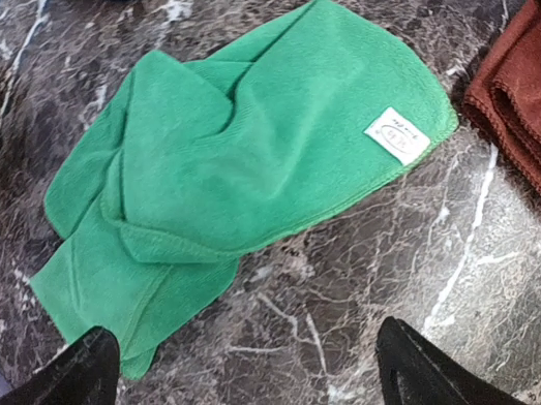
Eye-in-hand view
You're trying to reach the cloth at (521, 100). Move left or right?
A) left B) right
B

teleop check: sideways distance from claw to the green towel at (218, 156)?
Left: 0.015 meters

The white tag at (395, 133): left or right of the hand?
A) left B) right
B

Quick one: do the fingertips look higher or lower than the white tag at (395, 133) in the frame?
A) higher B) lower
B

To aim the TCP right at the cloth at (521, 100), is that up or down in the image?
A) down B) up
B

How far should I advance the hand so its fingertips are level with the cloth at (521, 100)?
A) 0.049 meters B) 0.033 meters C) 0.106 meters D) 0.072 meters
C

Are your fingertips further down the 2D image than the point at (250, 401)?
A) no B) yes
A

